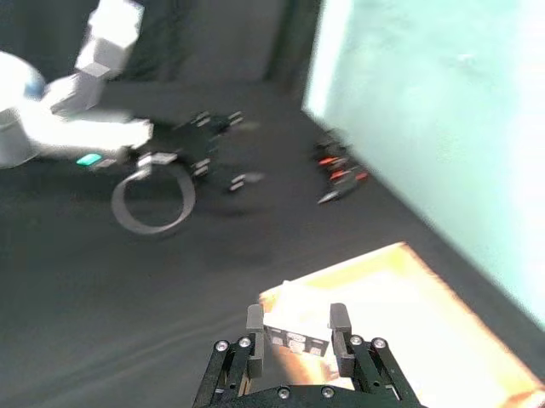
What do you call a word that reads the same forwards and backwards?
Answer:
A palindrome
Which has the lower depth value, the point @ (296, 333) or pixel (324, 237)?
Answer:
the point @ (296, 333)
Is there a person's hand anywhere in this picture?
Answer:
No, there isn't a hand in view.
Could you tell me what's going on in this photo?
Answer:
Black gripper fingers hover near a brightly lit, open wooden-looking box on a dark surface, with a white robot arm at the left, a black and red object farther back, and a pale green panel on the right.
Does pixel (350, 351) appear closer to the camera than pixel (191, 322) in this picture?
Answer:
yes
